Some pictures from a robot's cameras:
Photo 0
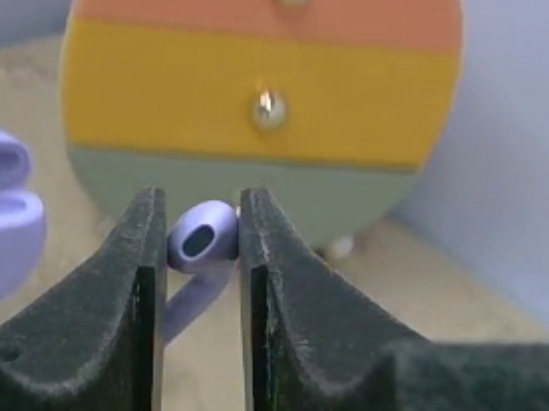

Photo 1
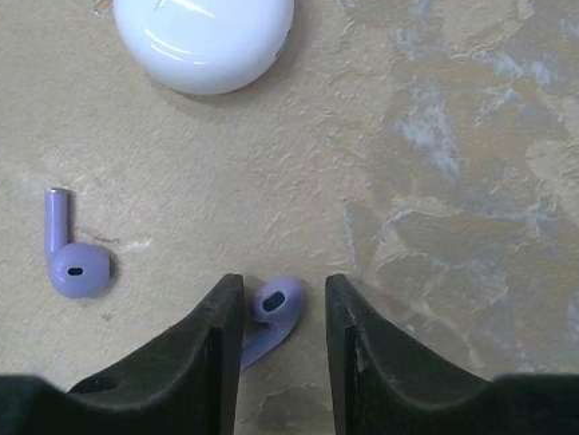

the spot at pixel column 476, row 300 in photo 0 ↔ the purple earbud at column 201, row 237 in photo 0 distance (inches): 17
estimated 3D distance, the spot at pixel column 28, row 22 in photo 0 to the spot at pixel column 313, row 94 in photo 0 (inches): 17
